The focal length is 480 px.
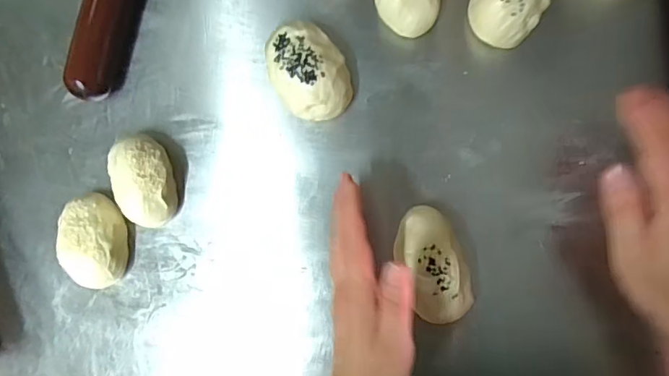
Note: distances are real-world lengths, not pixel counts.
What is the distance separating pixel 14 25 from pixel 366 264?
428mm

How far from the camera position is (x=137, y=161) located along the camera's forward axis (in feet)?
1.35

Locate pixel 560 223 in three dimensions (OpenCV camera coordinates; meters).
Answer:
(0.190, 0.030, 0.403)

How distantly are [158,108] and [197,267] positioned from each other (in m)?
0.16

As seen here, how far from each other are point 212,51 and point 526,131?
306 mm

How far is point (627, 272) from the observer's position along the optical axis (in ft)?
1.01

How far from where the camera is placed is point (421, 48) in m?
0.42

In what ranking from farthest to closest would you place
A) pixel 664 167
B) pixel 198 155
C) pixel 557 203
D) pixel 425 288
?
pixel 198 155
pixel 557 203
pixel 425 288
pixel 664 167

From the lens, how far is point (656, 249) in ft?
0.96

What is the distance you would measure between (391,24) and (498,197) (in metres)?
0.17

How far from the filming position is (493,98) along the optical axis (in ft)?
1.36

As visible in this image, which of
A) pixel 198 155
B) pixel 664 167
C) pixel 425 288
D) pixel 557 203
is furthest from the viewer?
pixel 198 155

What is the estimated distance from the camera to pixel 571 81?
0.41 meters

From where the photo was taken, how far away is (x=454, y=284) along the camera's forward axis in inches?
14.36

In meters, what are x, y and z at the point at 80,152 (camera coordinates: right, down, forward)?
(-0.245, -0.035, 0.464)

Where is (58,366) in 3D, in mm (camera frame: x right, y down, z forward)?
(-264, 170, 459)

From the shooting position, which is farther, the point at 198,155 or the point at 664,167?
the point at 198,155

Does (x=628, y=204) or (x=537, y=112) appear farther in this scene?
(x=537, y=112)

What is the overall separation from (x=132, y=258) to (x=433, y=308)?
0.28 meters

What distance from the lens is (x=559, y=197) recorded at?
400 mm

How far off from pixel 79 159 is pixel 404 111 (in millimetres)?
312

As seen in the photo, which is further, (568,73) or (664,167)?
(568,73)

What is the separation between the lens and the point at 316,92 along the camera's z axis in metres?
0.39
